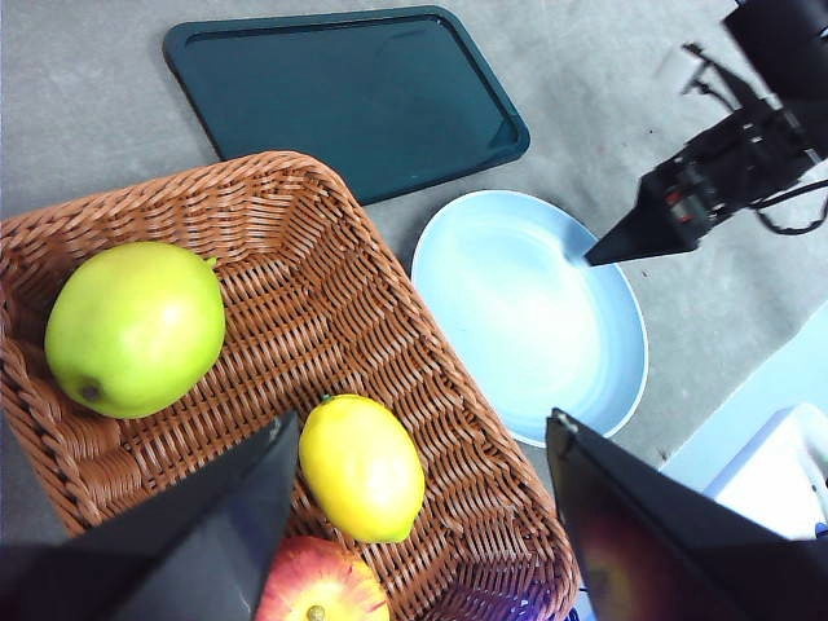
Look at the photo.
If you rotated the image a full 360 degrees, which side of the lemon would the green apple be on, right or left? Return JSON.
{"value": "left"}
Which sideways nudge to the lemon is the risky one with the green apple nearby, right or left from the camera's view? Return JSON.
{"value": "left"}
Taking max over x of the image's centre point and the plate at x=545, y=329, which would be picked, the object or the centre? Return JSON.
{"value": "the object"}
